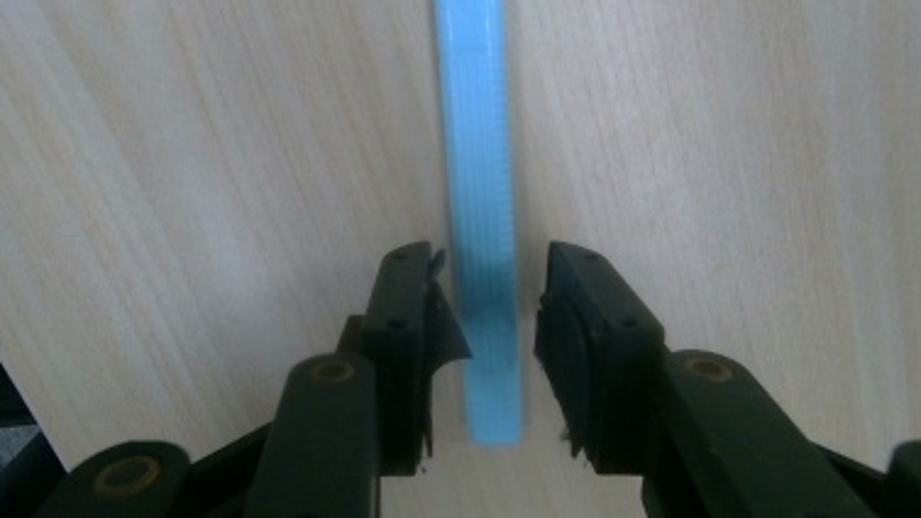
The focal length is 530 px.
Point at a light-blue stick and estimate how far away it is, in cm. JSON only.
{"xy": [470, 72], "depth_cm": 10.7}
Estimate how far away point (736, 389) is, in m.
0.06
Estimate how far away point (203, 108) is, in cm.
11.4
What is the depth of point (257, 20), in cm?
10.8
